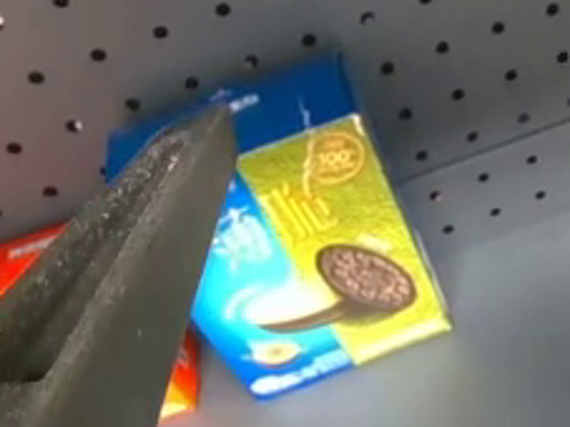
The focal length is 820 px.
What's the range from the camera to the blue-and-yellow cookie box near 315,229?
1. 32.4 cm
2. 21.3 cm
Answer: 1
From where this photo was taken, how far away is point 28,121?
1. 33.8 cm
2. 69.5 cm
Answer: 1
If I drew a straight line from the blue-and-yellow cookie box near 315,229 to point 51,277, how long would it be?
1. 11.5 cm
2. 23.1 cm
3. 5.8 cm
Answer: 2
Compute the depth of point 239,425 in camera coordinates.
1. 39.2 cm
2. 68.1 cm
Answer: 1
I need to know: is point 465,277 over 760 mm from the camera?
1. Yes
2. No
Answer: 2
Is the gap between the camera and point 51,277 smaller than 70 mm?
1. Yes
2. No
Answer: 2
